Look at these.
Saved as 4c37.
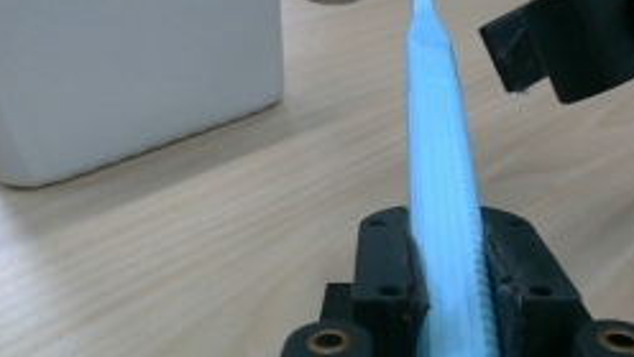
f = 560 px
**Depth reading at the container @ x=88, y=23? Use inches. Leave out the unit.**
9.0

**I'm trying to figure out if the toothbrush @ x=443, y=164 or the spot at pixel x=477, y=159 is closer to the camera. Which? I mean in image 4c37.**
toothbrush @ x=443, y=164

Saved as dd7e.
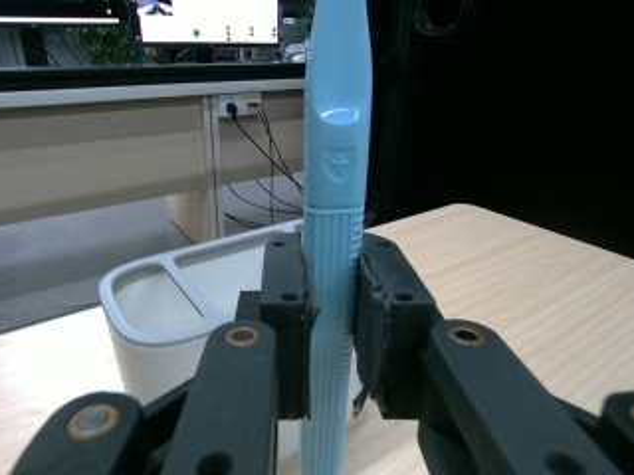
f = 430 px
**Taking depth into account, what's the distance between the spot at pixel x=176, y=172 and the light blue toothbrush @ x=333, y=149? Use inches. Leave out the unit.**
65.0

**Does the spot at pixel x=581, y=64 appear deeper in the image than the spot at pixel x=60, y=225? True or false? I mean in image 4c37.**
False.

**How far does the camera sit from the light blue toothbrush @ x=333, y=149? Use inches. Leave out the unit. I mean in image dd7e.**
2.9

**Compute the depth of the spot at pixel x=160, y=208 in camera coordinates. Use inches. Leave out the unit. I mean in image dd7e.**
94.4

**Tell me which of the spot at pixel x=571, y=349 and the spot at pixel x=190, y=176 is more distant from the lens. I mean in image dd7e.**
spot at pixel x=190, y=176

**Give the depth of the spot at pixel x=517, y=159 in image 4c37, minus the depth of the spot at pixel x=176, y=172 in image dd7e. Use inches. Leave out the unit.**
-53.4

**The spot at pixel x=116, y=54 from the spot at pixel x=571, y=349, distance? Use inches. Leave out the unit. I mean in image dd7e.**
128.8

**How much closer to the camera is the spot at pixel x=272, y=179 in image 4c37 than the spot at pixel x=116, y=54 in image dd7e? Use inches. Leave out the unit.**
103.2

